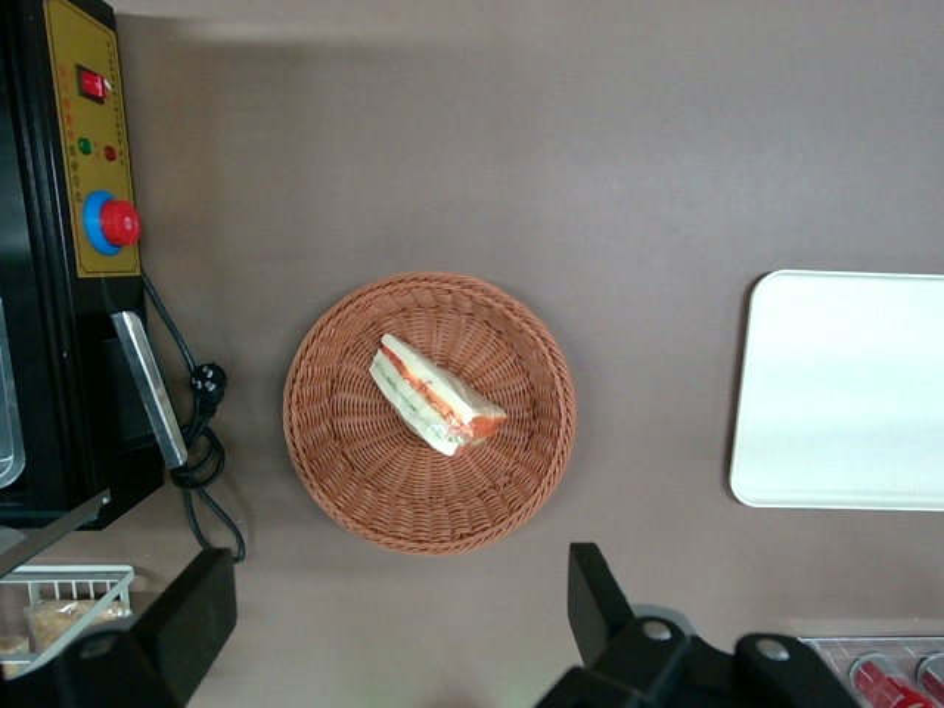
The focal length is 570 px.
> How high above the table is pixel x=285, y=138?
0.000 metres
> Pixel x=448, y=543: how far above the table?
0.054 metres
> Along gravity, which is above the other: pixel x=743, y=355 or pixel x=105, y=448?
pixel x=105, y=448
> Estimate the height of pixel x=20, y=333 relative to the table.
0.155 metres
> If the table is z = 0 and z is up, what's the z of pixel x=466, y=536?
0.051 metres
